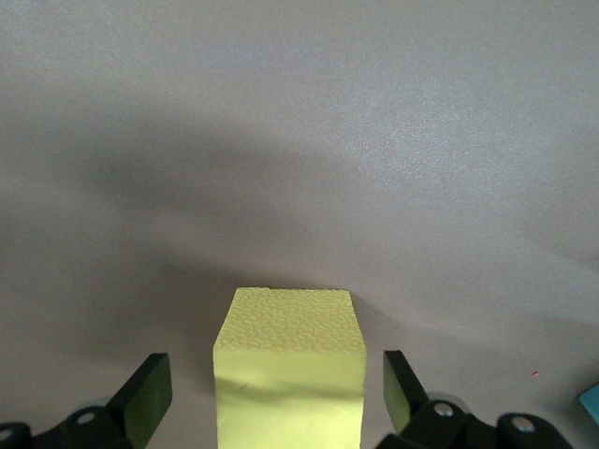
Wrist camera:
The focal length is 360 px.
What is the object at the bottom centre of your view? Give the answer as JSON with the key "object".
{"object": "yellow block"}
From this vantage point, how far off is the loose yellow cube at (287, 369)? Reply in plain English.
Looks like 0.138 m.
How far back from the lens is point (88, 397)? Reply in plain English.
Its depth is about 0.208 m.
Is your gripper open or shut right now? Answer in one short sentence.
The gripper is open.
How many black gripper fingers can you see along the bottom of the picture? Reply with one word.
Two
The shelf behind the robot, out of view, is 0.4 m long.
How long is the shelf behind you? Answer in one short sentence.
The shelf is 0.4 m long.
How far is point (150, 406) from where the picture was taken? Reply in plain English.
0.128 m, roughly.
